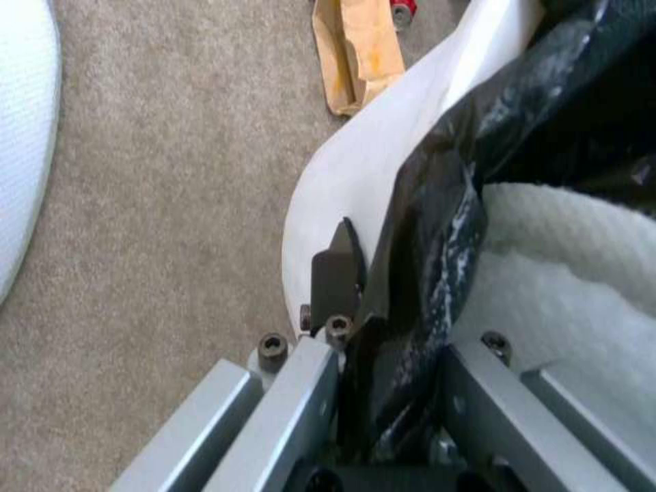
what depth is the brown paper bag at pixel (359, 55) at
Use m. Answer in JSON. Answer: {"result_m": 0.475}
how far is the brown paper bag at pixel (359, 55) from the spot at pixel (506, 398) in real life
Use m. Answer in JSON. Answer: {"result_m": 0.463}
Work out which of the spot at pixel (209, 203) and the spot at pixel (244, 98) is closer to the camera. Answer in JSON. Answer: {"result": "spot at pixel (209, 203)"}
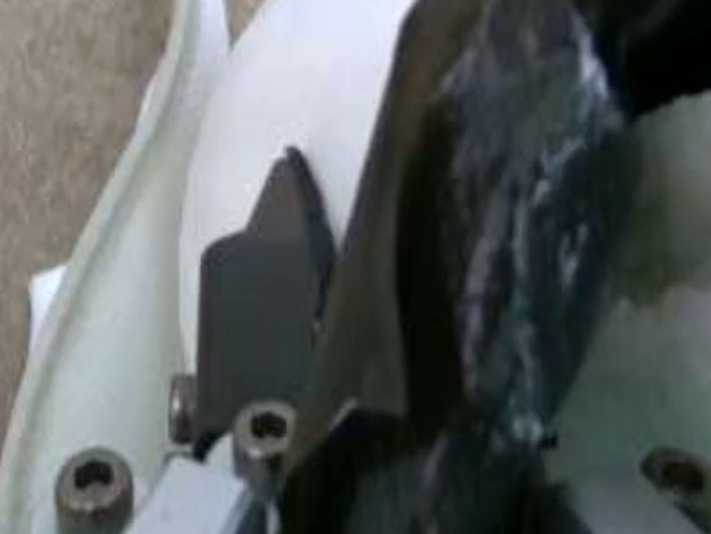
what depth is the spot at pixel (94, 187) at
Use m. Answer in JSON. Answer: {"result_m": 0.377}
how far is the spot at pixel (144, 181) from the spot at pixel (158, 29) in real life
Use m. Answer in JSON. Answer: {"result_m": 0.156}
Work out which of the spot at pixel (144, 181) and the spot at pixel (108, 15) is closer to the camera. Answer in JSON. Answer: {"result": "spot at pixel (144, 181)"}
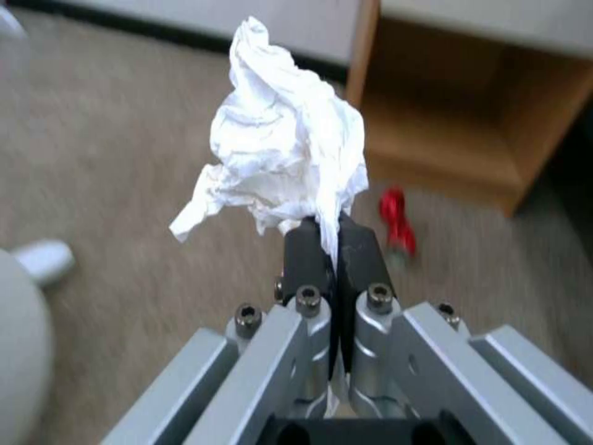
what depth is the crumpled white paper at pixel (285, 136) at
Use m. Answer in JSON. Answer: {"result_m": 0.123}
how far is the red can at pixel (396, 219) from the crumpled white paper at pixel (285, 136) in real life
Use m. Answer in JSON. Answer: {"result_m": 0.502}
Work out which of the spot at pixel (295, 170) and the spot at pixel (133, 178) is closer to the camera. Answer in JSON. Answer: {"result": "spot at pixel (295, 170)"}
